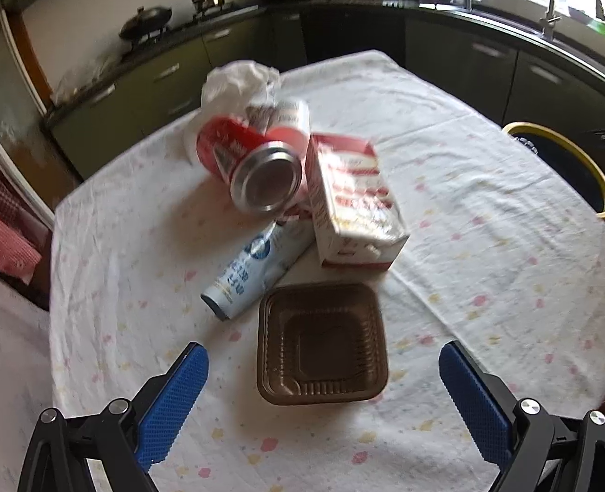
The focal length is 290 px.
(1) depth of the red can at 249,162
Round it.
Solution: Roughly 8 inches.
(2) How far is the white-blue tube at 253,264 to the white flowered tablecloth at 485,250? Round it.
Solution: Roughly 7 inches.
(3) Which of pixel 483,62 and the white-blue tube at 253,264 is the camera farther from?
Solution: Pixel 483,62.
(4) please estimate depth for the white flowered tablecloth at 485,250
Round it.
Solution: Roughly 7 inches.
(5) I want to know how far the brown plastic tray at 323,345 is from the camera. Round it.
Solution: Roughly 7 inches.
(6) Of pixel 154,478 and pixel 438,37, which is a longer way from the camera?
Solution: Pixel 438,37.
